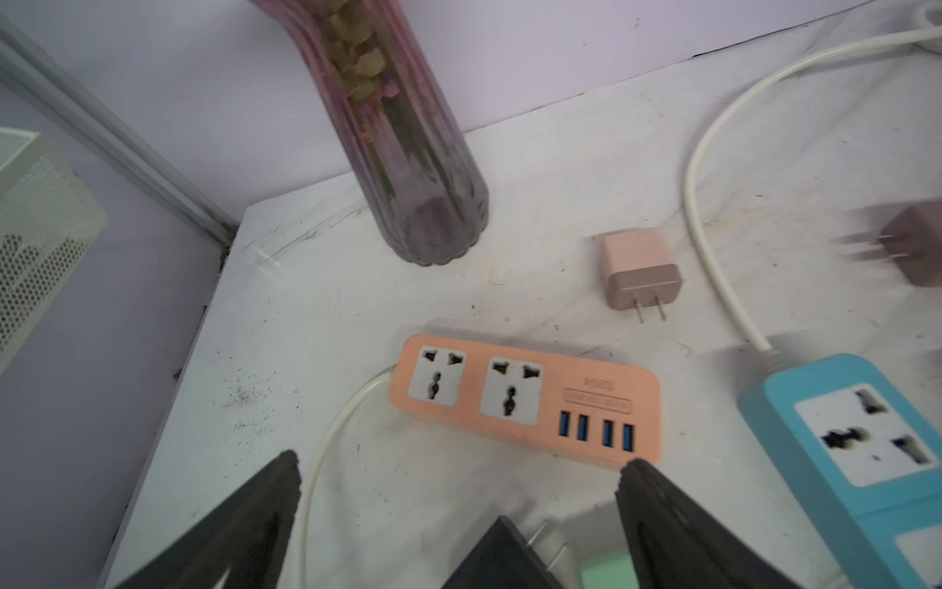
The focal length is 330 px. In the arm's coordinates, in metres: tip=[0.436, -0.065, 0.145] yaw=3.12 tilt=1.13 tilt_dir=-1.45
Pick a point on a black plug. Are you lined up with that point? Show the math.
Black plug: at (502, 558)
Where the gripper would land if it went straight down: (526, 515)
Error right in the picture ≈ -0.010 m
Error up in the picture ≈ -0.018 m
Picture right, in the arm's axes = (cos(yaw), sin(yaw)) = (cos(3.12), sin(3.12)) = (-1.000, 0.022)
Picture up, in the arm's axes = (-sin(yaw), cos(yaw)) = (-0.022, -1.000)
Move = error right × picture right + error up × picture up = -0.010 × (-1.000, 0.022) + (-0.018) × (-0.022, -1.000) = (0.010, 0.018) m
Goal = tip + move = (0.436, -0.065) + (0.010, 0.018) = (0.446, -0.047) m
Distance to move = √(0.010² + 0.018²) = 0.021 m
Lined up (within 0.02 m)? 0.021 ≥ 0.02, so no
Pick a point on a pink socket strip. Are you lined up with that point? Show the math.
Pink socket strip: at (525, 403)
Where the gripper would land if it went straight down: (526, 515)
Error right in the picture ≈ 0.011 m
Error up in the picture ≈ 0.049 m
Picture right, in the arm's axes = (cos(yaw), sin(yaw)) = (cos(3.12), sin(3.12)) = (-1.000, 0.022)
Picture up, in the arm's axes = (-sin(yaw), cos(yaw)) = (-0.022, -1.000)
Move = error right × picture right + error up × picture up = 0.011 × (-1.000, 0.022) + 0.049 × (-0.022, -1.000) = (-0.012, -0.049) m
Goal = tip + move = (0.436, -0.065) + (-0.012, -0.049) = (0.424, -0.114) m
Distance to move = √((-0.012)² + (-0.049)²) = 0.050 m
Lined up (within 0.02 m)? 0.050 ≥ 0.02, so no
